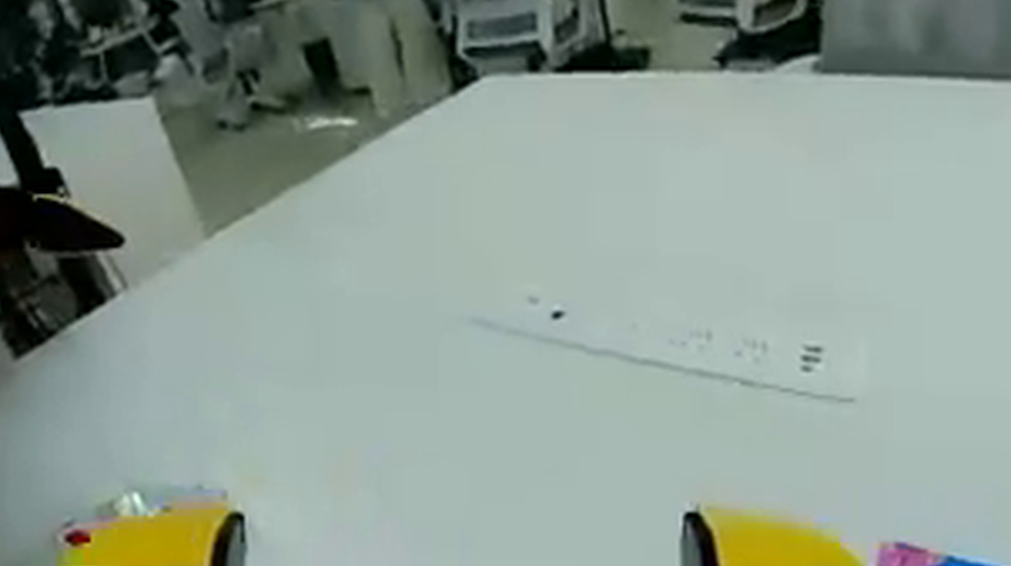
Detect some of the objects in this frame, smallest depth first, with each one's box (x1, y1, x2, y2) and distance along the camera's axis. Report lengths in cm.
- white power strip: [475, 295, 864, 402], 42.0 cm
- gray office chair: [201, 17, 285, 131], 493.9 cm

